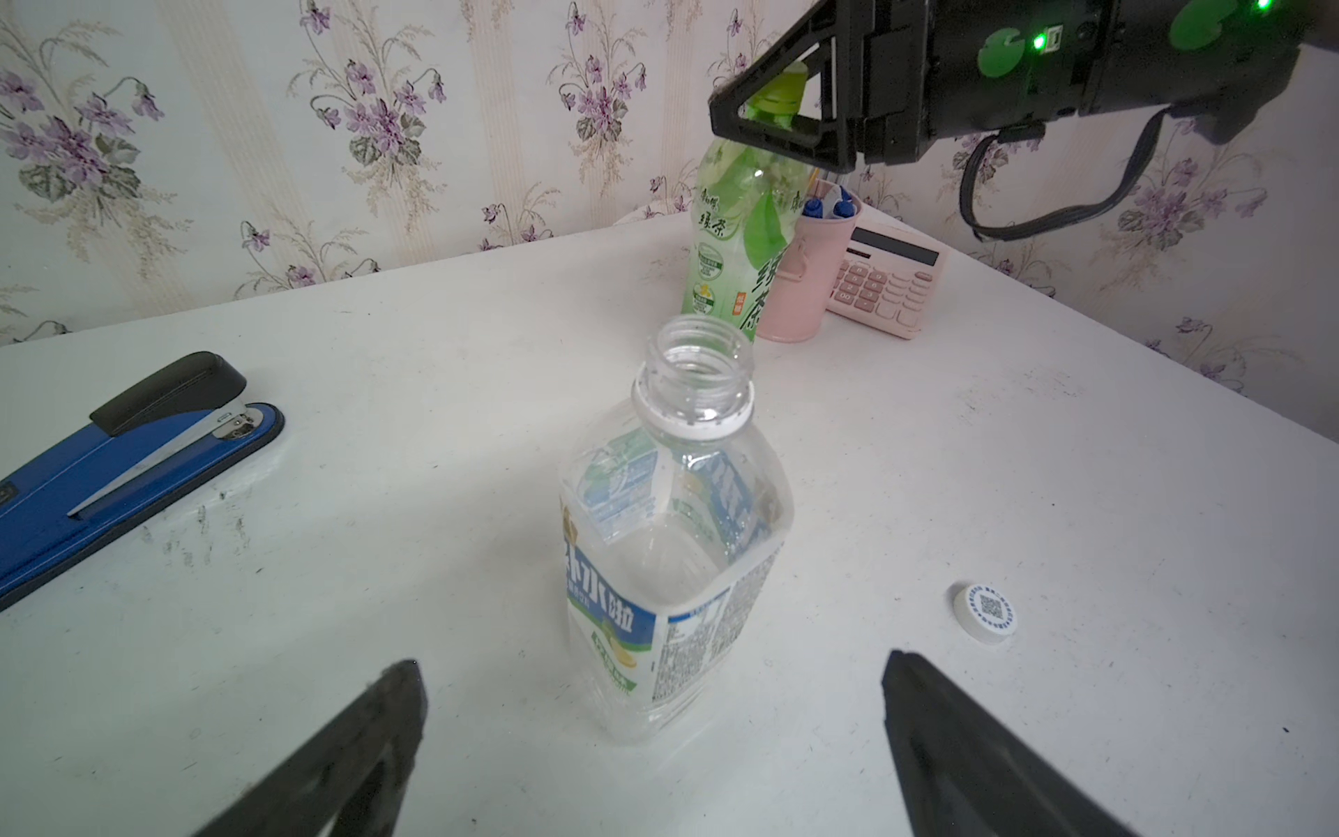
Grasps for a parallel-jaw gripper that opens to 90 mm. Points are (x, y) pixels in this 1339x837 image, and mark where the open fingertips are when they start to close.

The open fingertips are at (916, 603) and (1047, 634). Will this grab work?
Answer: Yes

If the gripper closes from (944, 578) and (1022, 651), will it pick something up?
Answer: Yes

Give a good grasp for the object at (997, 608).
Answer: [[942, 576], [1020, 659]]

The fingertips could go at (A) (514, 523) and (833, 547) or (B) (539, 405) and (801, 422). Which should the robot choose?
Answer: B

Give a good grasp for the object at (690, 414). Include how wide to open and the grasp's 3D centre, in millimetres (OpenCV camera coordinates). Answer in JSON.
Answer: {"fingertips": [[583, 373], [782, 559]], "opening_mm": 79, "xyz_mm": [2, 10, 130]}

